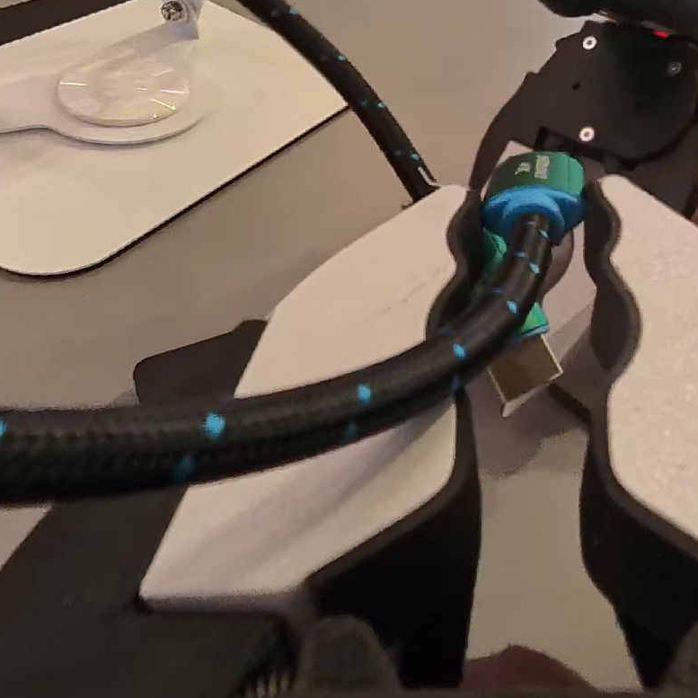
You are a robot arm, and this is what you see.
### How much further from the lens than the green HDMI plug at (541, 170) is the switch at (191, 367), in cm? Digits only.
17.5

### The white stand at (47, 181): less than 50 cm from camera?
Yes.

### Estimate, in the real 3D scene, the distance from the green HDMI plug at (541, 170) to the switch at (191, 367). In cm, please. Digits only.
19.9

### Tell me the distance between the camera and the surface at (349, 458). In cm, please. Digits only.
7.9

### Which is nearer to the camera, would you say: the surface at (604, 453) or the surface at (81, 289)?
surface at (604, 453)

